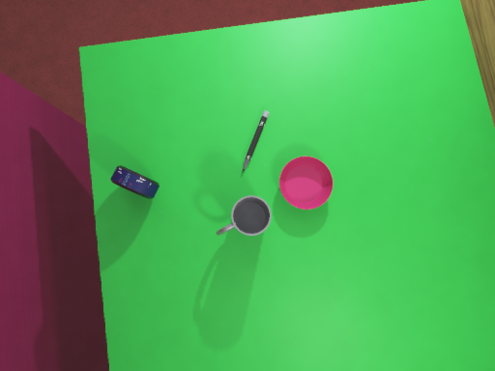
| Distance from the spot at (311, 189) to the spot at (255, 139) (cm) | 15.4 centimeters |
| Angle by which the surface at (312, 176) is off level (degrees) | 1 deg |
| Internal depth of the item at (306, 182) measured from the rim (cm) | 2.5 centimeters |
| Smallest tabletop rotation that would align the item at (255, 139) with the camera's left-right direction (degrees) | 69 deg |
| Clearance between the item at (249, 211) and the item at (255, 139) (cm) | 5.7 centimeters |
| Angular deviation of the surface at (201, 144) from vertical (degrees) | 90 deg |
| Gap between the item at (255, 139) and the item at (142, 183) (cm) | 16.5 centimeters |
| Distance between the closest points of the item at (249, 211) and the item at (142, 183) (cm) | 13.9 centimeters |
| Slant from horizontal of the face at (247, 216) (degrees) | 0 deg |
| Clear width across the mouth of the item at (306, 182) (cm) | 10.3 centimeters |
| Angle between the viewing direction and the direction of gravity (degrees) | 8 deg |
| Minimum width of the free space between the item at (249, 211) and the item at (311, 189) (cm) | 4.2 centimeters |
